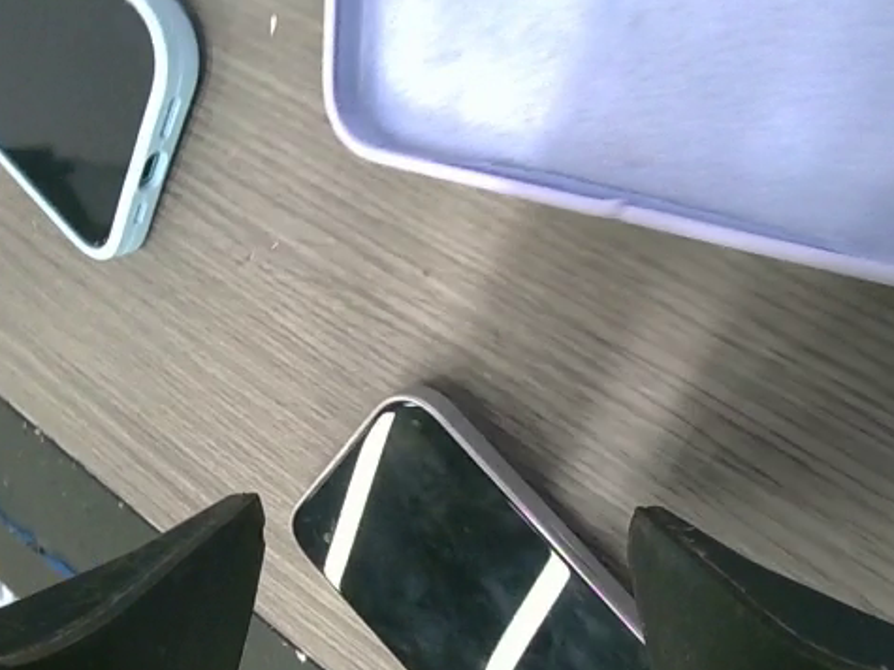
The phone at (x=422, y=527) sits 34 mm from the gripper's fingertips.
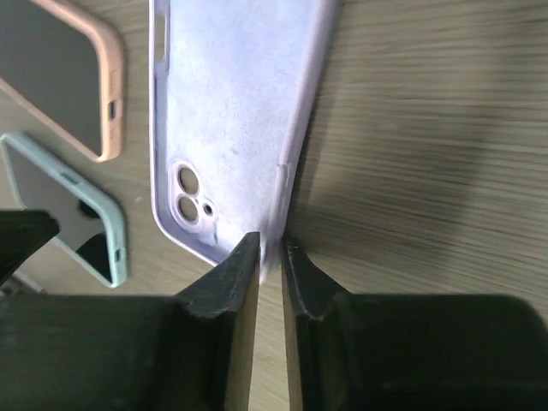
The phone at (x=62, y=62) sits 157 mm from the gripper's fingertips.
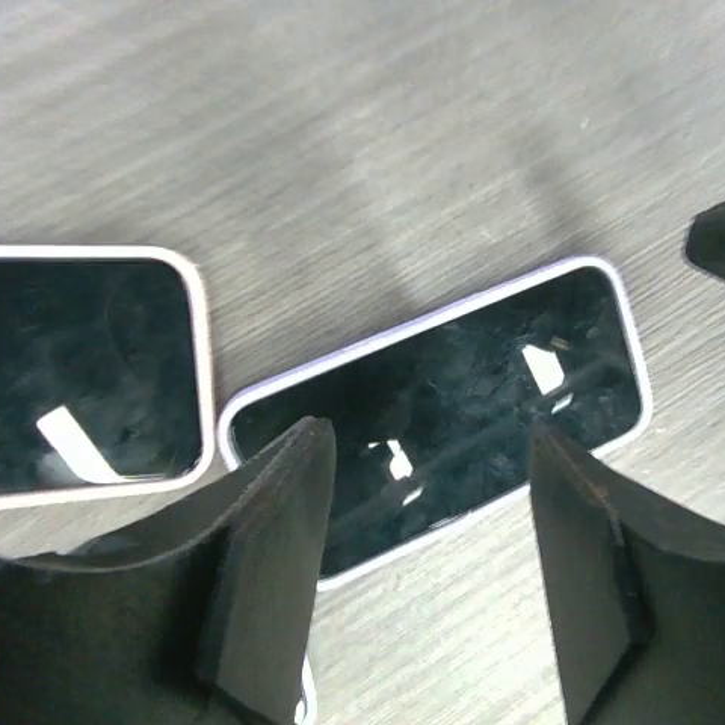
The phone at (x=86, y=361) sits 106 mm from the gripper's fingertips.
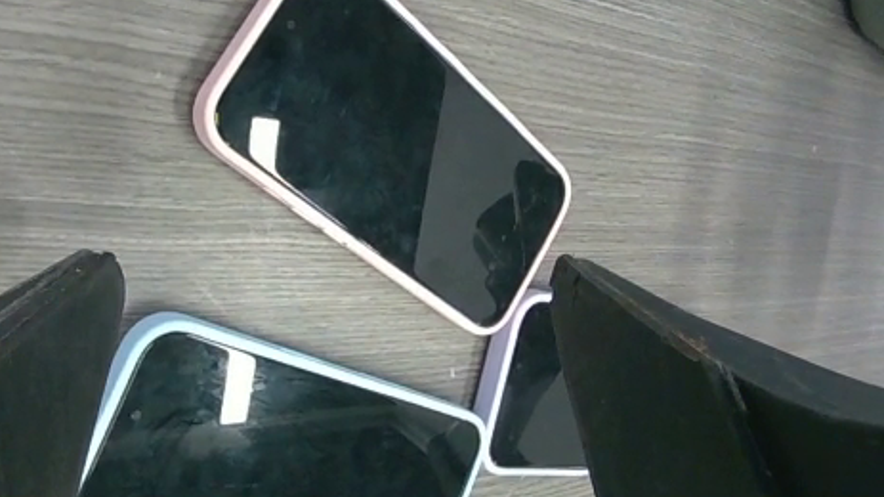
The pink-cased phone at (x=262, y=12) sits 102 mm from the gripper's fingertips.
